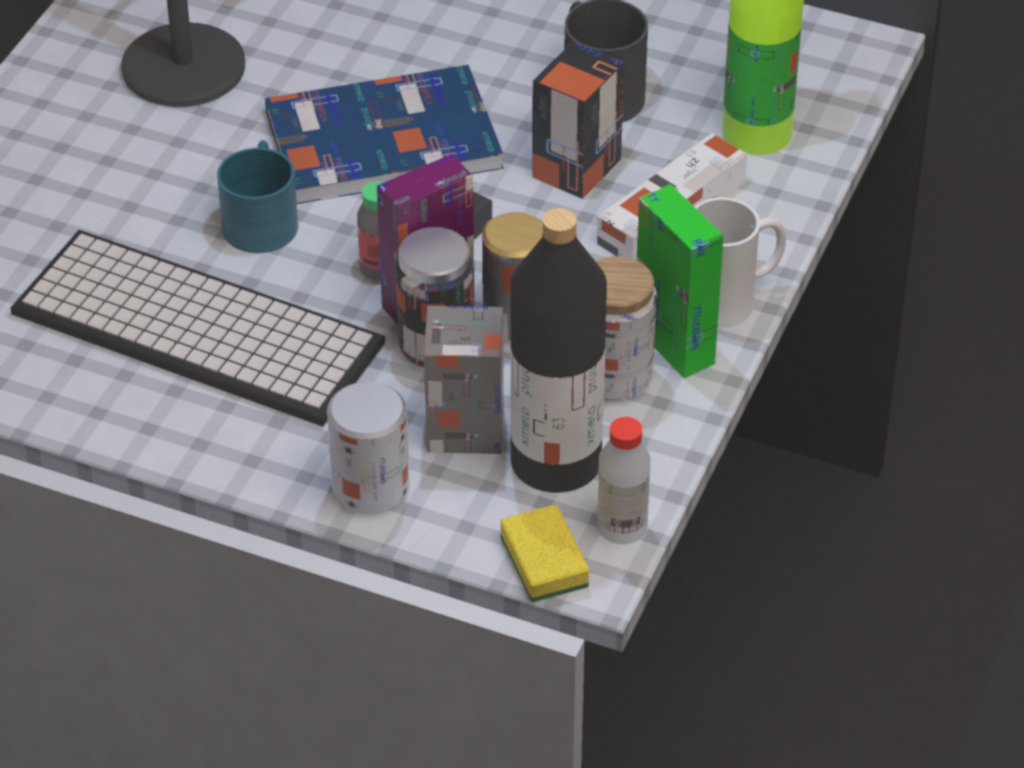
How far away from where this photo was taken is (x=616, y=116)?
123.16 inches

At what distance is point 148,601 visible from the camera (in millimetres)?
2727

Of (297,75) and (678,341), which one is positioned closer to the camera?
(678,341)

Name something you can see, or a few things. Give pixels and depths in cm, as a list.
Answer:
- can [368, 447]: 275.8 cm

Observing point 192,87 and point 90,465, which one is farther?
point 192,87

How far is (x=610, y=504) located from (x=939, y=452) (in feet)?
3.94

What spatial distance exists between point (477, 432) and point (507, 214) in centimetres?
23.0

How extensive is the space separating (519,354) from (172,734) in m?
0.51

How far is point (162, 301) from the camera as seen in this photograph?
3008mm

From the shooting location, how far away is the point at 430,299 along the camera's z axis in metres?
2.89

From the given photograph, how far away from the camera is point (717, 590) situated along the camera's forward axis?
12.168 feet

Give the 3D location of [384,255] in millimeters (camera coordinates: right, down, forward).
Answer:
(-126, -127, 2963)

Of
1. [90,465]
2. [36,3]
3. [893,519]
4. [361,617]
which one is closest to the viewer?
[361,617]

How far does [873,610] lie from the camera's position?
3.69 metres

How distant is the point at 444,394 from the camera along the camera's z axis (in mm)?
2825

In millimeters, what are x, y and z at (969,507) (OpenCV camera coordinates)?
(582, 157, 3806)

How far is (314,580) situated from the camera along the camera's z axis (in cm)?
260.5

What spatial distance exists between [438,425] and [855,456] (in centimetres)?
110.4
